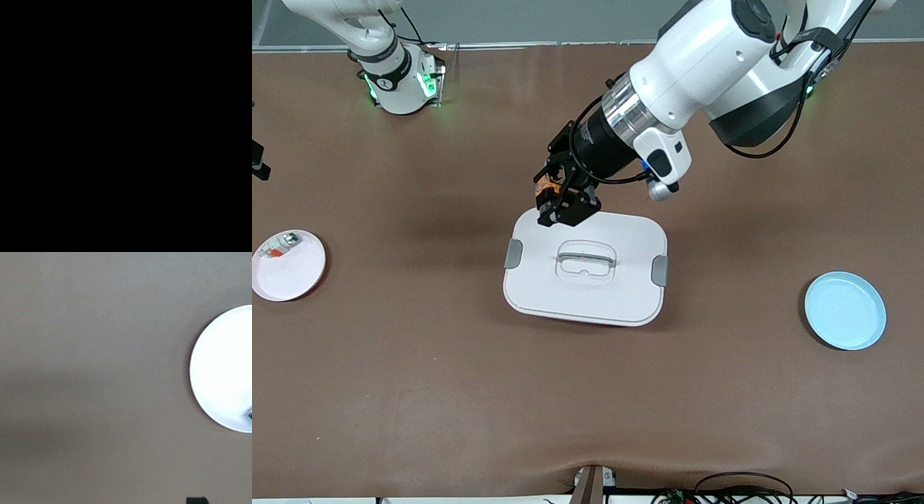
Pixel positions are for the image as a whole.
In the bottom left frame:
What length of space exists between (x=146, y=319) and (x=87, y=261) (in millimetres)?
121

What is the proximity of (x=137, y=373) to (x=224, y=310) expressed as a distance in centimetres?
15.4

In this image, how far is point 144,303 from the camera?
608mm

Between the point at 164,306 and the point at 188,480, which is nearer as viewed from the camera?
the point at 164,306

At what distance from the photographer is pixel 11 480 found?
25.27 inches

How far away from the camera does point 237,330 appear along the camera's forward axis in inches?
24.15

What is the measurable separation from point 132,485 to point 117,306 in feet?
0.888

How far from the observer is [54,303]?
603 millimetres

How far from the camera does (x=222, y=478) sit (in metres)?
0.653

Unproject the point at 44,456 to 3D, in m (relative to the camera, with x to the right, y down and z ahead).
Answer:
(-0.124, 0.120, 0.638)

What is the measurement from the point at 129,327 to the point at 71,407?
0.147 meters

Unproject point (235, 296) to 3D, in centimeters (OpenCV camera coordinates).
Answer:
(15.6, -11.7, 61.2)

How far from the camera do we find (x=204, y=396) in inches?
24.57

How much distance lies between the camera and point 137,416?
0.633 m

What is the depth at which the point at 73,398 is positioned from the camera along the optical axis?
24.63 inches

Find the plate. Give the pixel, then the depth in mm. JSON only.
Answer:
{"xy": [250, 353], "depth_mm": 620}

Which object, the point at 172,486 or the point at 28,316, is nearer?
the point at 28,316
